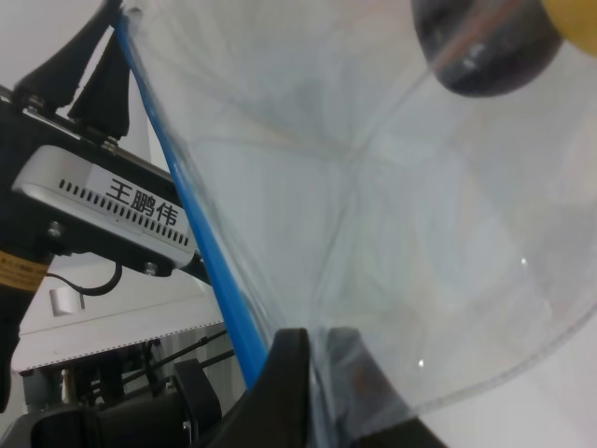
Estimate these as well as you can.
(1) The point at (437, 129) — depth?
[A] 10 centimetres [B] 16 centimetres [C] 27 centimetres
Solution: [C]
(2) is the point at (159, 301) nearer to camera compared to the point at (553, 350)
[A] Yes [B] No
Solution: [B]
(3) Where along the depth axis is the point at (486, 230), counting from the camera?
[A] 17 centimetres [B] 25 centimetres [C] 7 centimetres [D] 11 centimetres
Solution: [B]
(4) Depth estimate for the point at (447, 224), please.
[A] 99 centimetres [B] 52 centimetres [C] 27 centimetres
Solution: [C]
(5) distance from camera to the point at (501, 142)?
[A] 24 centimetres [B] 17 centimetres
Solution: [A]
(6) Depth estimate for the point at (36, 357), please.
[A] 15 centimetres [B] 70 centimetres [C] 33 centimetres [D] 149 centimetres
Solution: [D]
